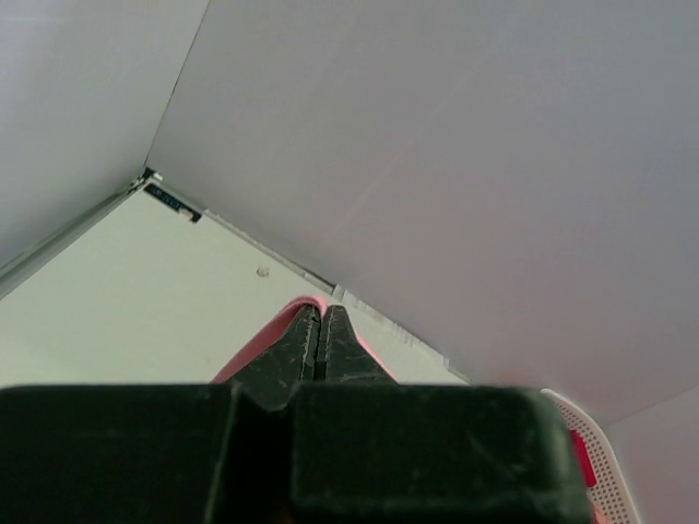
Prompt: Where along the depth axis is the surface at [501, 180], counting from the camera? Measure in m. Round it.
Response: 0.74

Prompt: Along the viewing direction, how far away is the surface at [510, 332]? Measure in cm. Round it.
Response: 93

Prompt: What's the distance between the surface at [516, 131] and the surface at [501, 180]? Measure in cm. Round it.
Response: 9

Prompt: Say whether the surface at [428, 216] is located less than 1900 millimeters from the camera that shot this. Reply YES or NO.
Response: YES

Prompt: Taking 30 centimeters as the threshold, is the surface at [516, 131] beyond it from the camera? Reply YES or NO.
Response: YES

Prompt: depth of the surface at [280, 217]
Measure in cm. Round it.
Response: 87

